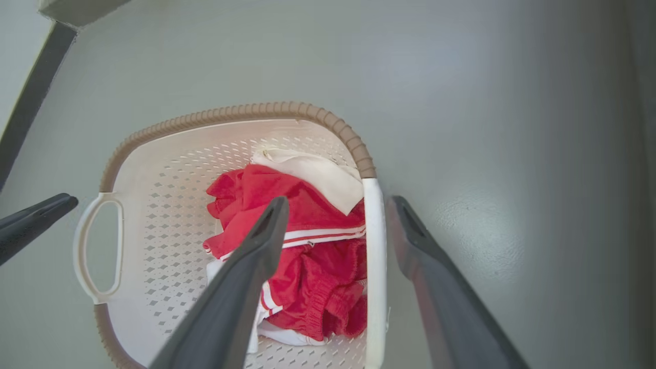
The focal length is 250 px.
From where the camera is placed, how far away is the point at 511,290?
0.694 feet

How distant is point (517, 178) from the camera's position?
21.8cm

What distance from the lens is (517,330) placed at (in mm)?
206

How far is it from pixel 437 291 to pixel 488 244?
198 mm

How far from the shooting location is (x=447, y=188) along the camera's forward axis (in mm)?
238

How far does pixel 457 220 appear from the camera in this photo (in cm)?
23.3

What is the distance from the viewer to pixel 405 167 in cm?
25.2

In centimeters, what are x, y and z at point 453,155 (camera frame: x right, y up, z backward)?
(12.0, 2.7, -23.8)

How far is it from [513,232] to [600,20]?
0.592 feet

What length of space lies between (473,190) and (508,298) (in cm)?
9.6

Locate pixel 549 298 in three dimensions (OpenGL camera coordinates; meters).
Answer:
(0.183, -0.095, -0.201)

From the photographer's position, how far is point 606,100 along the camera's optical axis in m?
0.178

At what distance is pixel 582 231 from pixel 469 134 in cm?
11.8

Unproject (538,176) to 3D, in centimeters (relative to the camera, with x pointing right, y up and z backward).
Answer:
(18.1, 0.6, -21.2)

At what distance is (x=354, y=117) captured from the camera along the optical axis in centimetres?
27.6

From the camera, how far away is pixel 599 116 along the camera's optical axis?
0.610ft

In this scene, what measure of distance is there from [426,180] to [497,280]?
10.6cm

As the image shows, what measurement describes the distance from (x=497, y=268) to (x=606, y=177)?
108mm
